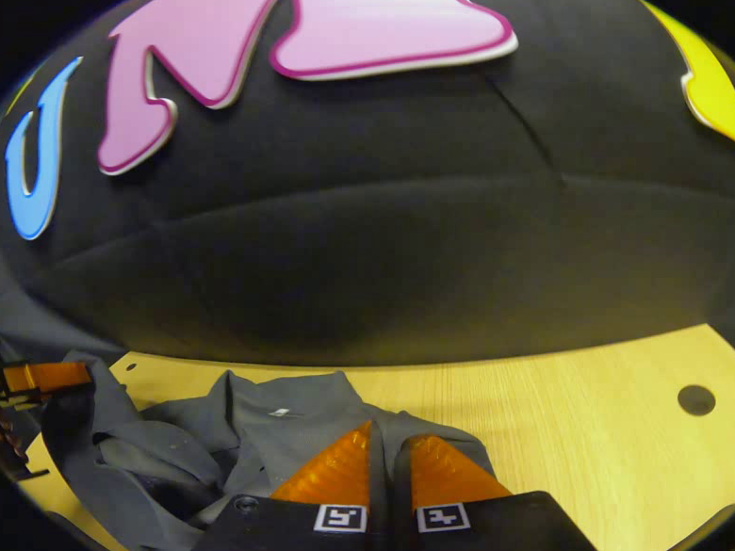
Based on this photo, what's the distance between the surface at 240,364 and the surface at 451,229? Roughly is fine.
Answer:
Around 14 inches
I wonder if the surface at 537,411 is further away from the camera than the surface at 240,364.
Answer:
Nope
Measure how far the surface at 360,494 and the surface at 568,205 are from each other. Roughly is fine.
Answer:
Around 9 inches
